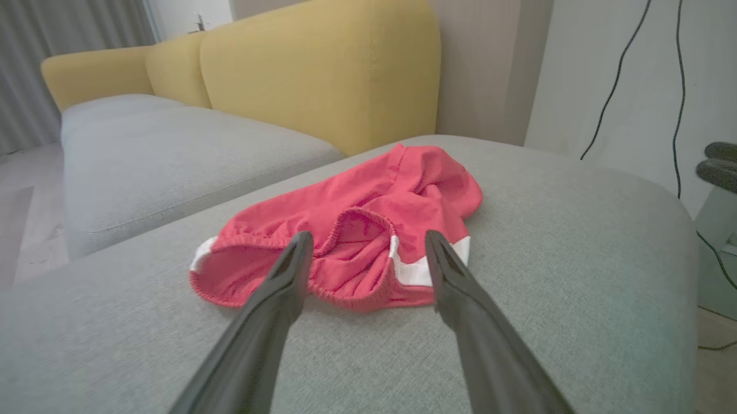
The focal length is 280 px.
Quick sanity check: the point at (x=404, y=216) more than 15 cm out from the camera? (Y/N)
Y.
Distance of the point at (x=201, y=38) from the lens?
About 128 cm from the camera.
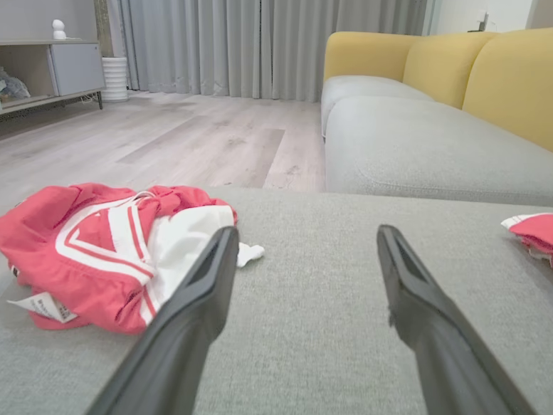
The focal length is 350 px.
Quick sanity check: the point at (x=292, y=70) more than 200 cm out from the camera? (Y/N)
Y.
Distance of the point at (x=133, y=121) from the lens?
About 250 cm from the camera.
